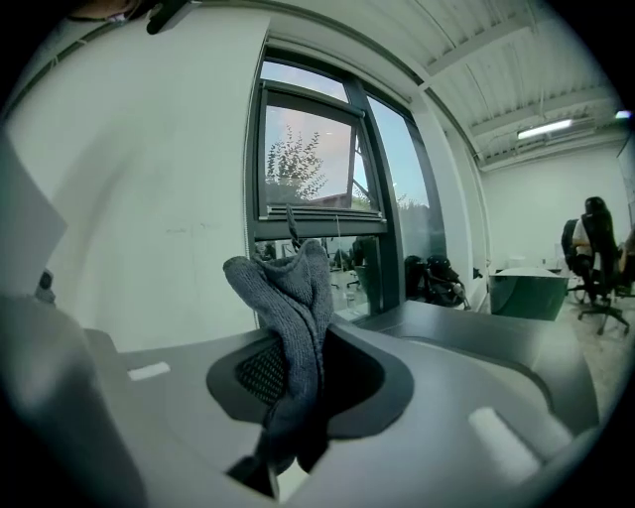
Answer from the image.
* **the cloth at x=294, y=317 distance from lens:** 0.08 meters
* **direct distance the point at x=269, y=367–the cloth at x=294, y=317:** 0.03 meters
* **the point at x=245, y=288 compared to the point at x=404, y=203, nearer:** The point at x=245, y=288
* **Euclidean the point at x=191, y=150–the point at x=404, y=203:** 1.32 meters
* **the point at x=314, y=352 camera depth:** 0.08 meters
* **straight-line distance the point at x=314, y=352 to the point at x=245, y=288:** 0.06 meters
